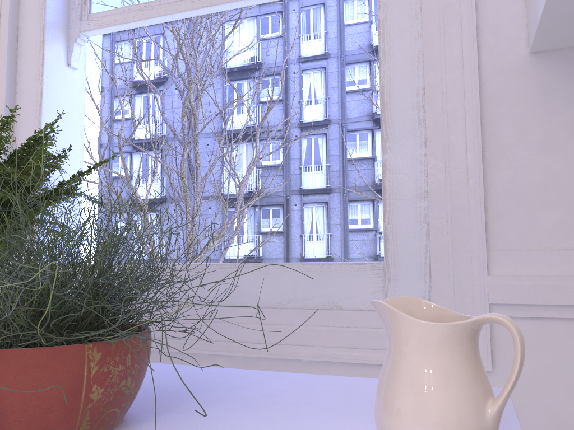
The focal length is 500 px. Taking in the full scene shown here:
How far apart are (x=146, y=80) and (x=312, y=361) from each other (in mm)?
2815

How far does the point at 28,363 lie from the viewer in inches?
19.0

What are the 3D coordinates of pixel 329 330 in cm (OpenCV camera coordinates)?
(10, 26, 111)

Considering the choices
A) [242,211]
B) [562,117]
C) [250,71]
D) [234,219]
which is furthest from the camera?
[250,71]

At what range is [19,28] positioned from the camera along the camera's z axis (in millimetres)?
1569

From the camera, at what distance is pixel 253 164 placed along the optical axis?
311 centimetres

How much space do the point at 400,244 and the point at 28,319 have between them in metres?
0.80

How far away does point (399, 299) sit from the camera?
1.77 feet

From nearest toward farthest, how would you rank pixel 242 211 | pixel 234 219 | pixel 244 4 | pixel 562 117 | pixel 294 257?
pixel 562 117
pixel 244 4
pixel 234 219
pixel 242 211
pixel 294 257

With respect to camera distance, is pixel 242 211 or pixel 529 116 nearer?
pixel 529 116

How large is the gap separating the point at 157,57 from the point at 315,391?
3091 mm

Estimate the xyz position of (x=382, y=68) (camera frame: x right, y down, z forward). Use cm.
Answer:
(22, -34, 117)

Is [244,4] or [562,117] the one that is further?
[244,4]

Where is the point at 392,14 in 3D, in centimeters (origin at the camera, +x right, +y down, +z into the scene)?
(25, -47, 117)

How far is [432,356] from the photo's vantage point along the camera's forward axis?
1.46 feet

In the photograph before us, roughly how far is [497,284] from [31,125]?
138 centimetres

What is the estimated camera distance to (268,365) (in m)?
1.16

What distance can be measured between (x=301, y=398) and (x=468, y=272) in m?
0.51

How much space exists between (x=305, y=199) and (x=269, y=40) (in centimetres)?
166

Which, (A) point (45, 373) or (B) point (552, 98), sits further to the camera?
(B) point (552, 98)

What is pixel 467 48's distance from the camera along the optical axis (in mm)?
1062

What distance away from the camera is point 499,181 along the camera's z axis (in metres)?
1.03

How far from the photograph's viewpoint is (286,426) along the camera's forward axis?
1.89 feet
